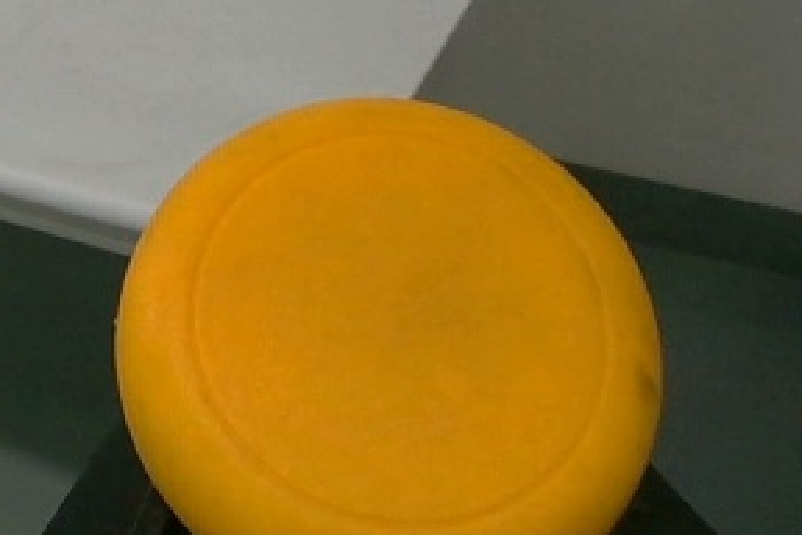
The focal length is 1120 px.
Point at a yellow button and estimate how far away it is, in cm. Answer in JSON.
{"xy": [391, 341], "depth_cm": 7.3}
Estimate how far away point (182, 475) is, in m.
0.070
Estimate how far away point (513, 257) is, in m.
0.077
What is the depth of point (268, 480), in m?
0.068
